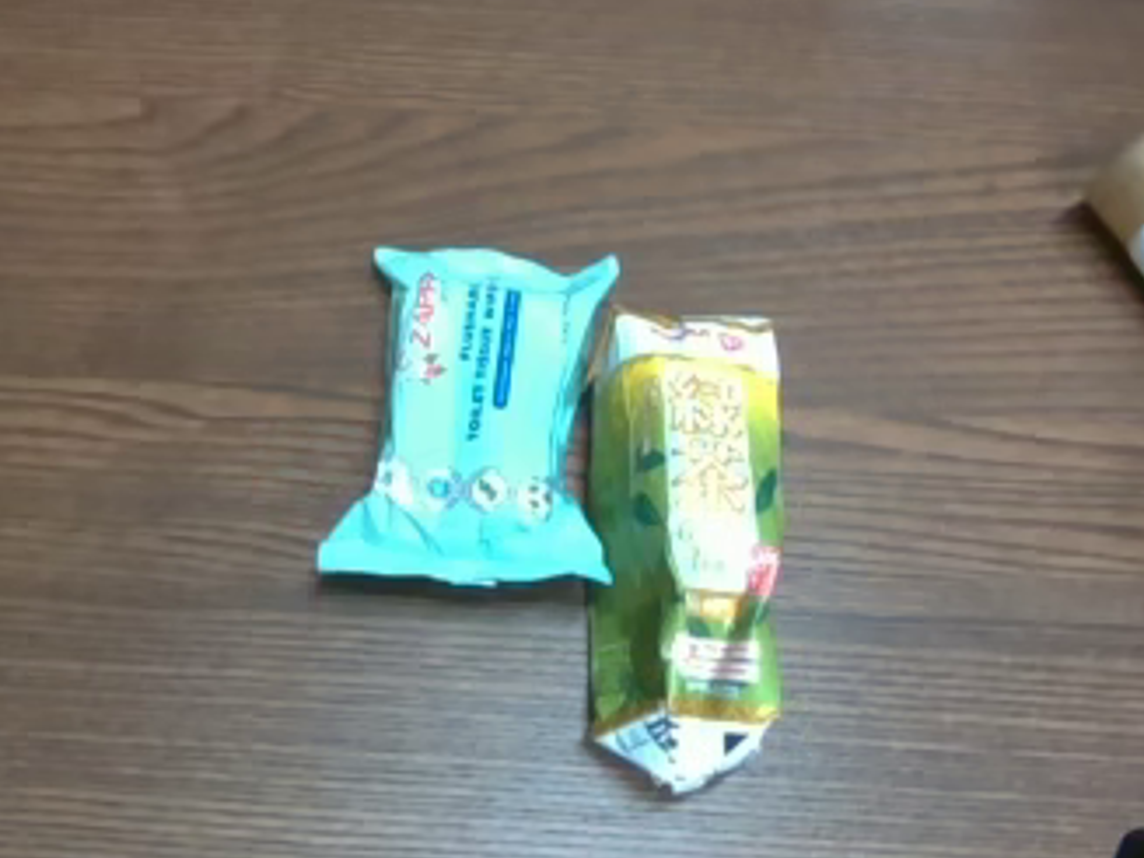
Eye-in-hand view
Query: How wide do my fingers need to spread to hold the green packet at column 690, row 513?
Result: 51 millimeters
